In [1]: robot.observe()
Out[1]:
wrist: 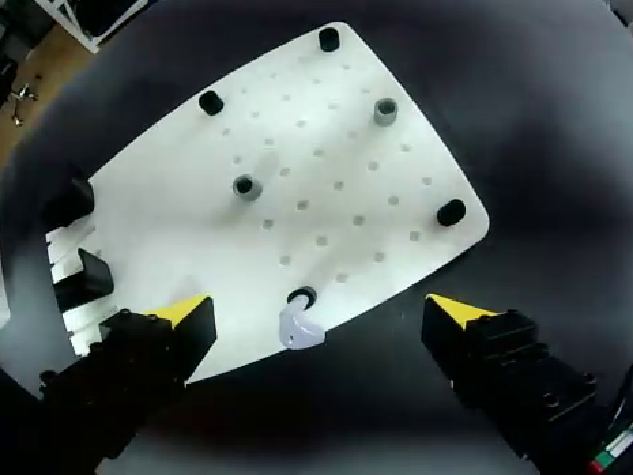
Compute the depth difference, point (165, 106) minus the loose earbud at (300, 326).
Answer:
6.2 cm
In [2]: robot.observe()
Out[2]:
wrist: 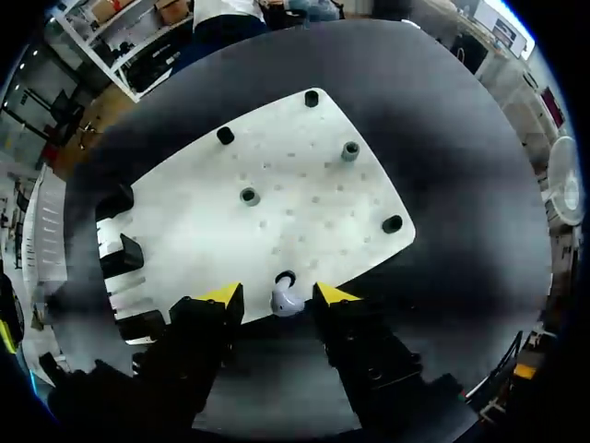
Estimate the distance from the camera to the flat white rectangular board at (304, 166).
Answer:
14.0 cm
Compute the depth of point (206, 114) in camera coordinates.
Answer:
17.2 cm
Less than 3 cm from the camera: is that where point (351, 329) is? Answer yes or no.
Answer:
no
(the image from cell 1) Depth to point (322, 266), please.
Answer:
13.8 cm
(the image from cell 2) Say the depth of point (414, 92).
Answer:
15.3 cm
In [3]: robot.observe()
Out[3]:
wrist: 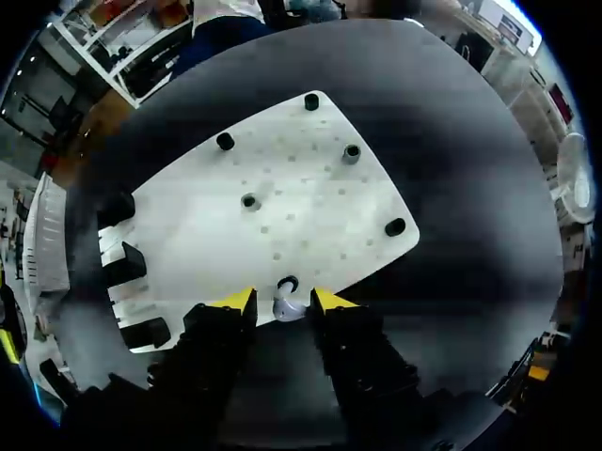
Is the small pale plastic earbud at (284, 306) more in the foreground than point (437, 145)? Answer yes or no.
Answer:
yes
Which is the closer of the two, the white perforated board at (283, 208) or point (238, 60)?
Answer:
the white perforated board at (283, 208)
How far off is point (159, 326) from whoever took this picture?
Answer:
10.9 cm
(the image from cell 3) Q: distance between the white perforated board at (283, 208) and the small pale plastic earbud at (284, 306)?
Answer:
6.9 cm
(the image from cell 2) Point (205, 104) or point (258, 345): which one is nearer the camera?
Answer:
point (258, 345)
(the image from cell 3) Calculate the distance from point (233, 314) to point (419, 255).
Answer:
13.1 cm
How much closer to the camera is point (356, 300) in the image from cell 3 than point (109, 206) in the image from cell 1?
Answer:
3.6 cm
